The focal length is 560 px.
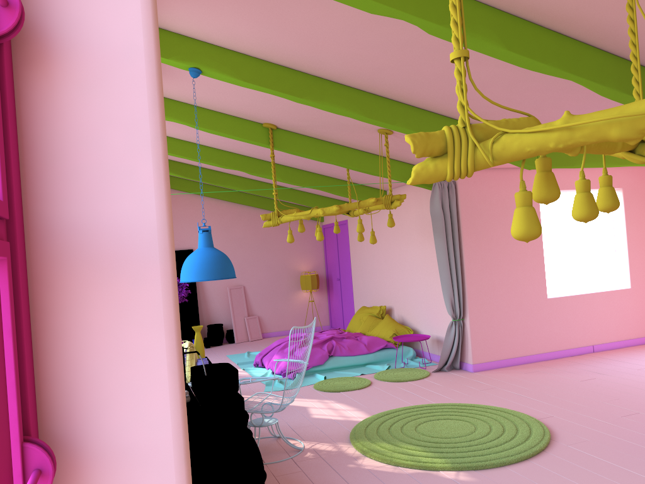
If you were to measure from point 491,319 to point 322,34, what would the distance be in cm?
512

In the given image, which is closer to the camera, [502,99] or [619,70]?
[619,70]

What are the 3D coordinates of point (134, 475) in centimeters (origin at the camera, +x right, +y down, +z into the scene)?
(-27, 33, 80)

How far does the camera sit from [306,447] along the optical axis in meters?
5.41

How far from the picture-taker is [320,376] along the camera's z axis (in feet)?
27.3

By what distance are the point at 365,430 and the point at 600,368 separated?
3.93m

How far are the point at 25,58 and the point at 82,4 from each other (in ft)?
0.38

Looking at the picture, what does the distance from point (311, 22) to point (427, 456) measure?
3.77 m

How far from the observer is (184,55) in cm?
518

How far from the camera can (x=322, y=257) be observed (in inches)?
540

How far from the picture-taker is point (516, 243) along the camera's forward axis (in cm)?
835

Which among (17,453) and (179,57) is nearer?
(17,453)

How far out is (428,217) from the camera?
893 centimetres

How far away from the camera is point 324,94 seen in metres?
5.62

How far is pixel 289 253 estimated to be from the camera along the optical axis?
13453 millimetres

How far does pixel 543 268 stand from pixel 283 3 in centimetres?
597

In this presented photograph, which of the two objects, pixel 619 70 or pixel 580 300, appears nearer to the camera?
pixel 619 70

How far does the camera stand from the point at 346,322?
12688 millimetres

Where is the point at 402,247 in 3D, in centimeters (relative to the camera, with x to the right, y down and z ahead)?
(140, -1, 984)

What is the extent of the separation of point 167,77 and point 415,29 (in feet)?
10.5

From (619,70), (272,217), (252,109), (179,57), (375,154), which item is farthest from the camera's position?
(375,154)

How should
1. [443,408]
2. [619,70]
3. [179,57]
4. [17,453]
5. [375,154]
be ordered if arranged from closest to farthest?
[17,453] < [619,70] < [179,57] < [443,408] < [375,154]

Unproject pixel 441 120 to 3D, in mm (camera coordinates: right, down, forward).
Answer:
(1287, -1391, 6054)
